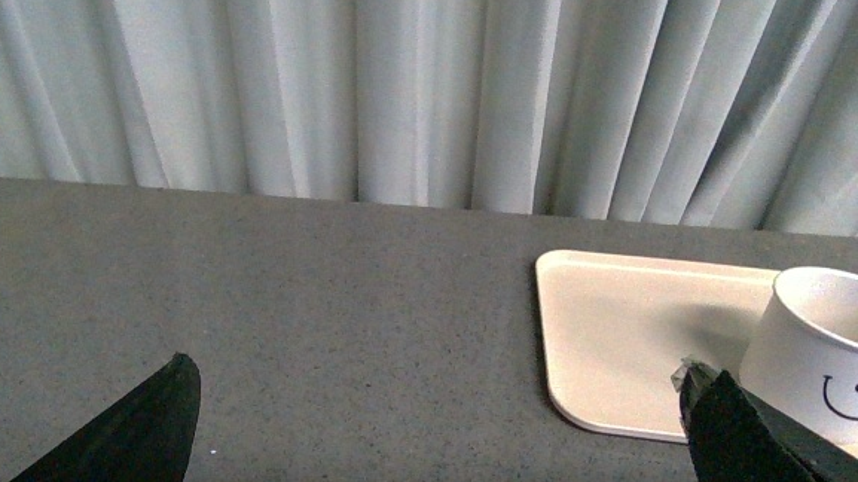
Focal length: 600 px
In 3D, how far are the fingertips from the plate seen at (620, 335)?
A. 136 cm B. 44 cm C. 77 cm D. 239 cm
B. 44 cm
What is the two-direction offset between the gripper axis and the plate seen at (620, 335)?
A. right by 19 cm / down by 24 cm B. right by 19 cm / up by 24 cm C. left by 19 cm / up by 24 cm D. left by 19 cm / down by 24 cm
A. right by 19 cm / down by 24 cm
